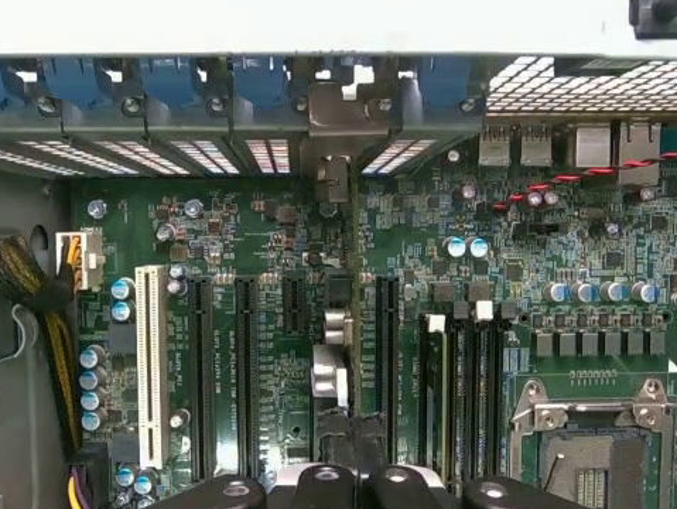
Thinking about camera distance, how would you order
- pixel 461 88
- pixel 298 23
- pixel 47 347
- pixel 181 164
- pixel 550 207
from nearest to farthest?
pixel 298 23
pixel 461 88
pixel 181 164
pixel 47 347
pixel 550 207

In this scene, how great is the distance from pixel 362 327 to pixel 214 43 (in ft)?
0.555

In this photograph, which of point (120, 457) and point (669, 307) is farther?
point (669, 307)

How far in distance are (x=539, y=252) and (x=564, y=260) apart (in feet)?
0.040

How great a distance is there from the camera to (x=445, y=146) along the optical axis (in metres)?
0.164

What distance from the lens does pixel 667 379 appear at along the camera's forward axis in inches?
10.14

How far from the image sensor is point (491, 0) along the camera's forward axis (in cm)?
9.6

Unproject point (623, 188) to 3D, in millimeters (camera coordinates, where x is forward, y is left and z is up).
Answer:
(251, -127, 29)

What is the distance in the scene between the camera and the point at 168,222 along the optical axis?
0.239 meters

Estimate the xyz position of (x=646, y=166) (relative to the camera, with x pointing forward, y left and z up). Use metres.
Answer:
(0.224, -0.122, 0.035)

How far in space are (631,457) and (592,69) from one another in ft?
0.678

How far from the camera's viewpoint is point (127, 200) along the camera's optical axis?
9.37 inches

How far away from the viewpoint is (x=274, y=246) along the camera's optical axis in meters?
0.243

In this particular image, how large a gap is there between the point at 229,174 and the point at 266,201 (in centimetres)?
1.9

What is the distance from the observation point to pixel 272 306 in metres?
0.244

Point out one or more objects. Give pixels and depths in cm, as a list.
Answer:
- green motherboard (289,272): 24.4 cm

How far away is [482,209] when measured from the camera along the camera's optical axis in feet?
0.810

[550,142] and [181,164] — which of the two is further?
[550,142]
